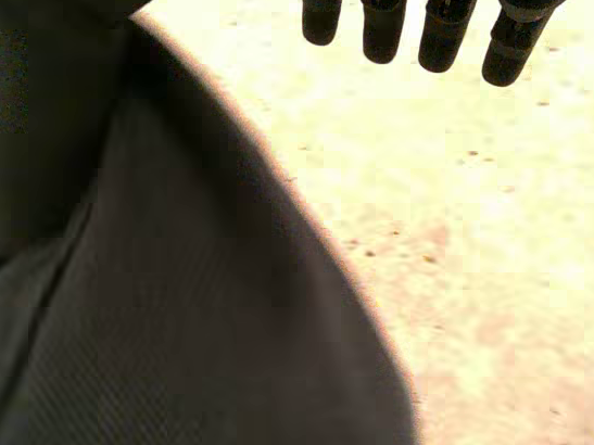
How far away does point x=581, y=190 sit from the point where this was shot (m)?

0.511 m.

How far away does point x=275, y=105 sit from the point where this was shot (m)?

0.540 m.

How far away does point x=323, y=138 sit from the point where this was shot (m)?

0.533 m.

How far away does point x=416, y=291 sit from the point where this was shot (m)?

0.512 m.

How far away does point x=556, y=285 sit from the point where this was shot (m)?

0.503 m.

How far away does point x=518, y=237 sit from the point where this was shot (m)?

0.511 m.

